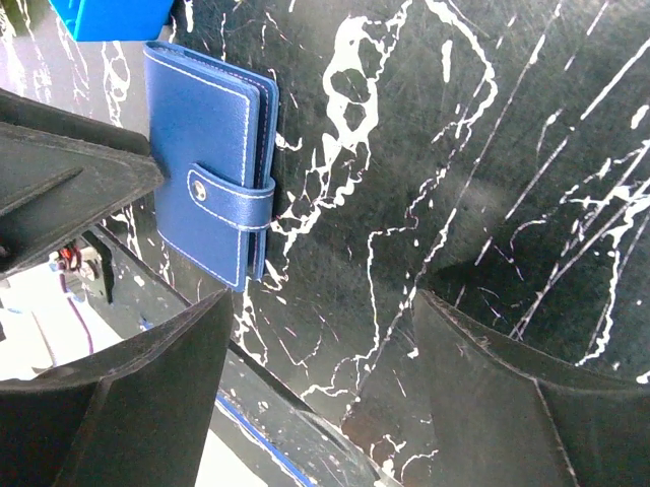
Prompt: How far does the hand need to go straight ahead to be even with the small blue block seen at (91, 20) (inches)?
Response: ~3.4 inches

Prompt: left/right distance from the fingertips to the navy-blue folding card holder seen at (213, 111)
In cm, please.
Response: 4.5 centimetres to the left

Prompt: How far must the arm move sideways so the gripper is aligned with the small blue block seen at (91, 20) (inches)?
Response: 3.6 inches to the left

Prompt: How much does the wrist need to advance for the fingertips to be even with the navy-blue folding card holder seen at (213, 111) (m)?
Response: ~0.067 metres

